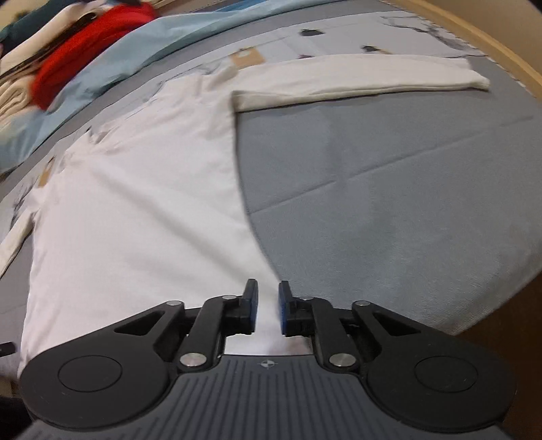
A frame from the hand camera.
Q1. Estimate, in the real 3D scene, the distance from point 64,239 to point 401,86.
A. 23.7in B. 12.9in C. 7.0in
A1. A

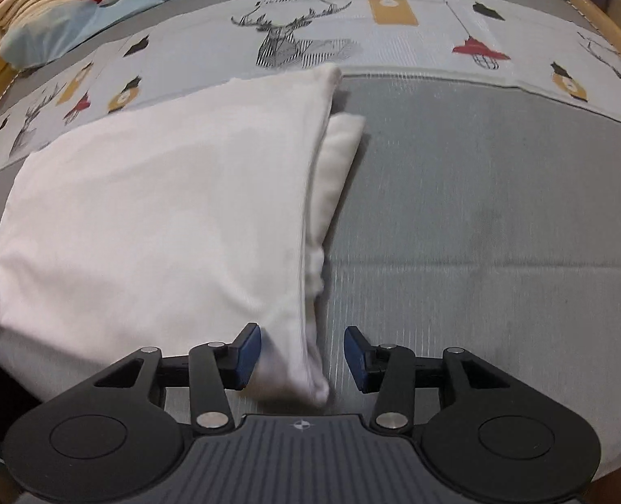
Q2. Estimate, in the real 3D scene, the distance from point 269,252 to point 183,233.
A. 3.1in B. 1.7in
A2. A

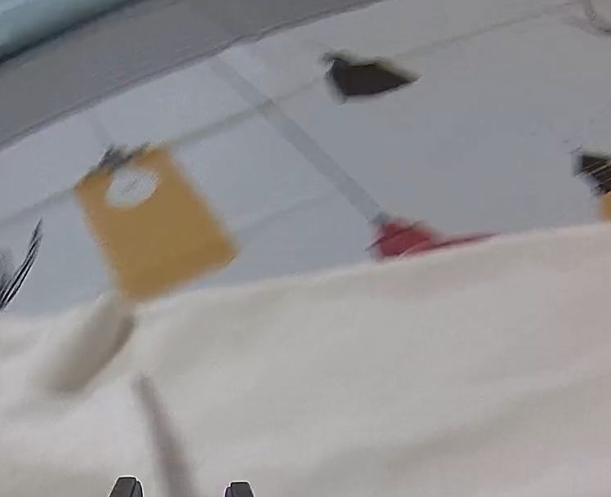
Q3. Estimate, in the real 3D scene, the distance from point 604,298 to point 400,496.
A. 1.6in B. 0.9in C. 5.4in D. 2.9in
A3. C

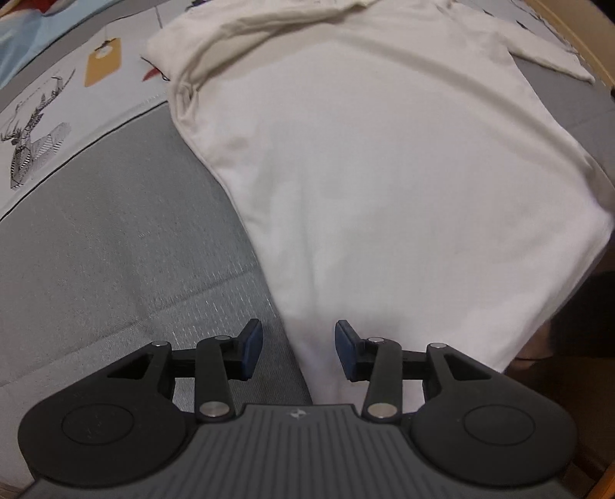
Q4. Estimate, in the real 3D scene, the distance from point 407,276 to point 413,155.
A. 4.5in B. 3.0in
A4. A

